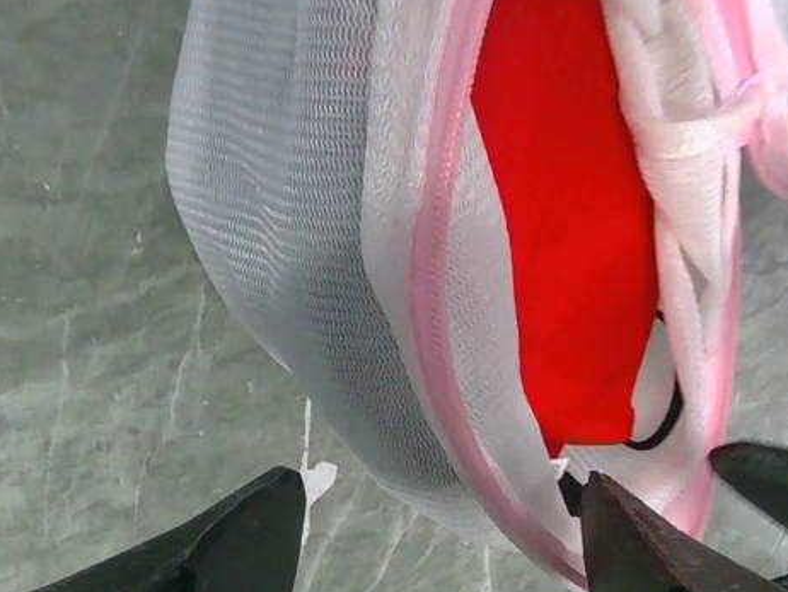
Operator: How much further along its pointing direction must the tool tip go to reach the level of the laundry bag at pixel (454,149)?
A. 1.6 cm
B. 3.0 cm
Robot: A
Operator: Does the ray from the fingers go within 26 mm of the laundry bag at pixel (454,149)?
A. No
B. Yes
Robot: A
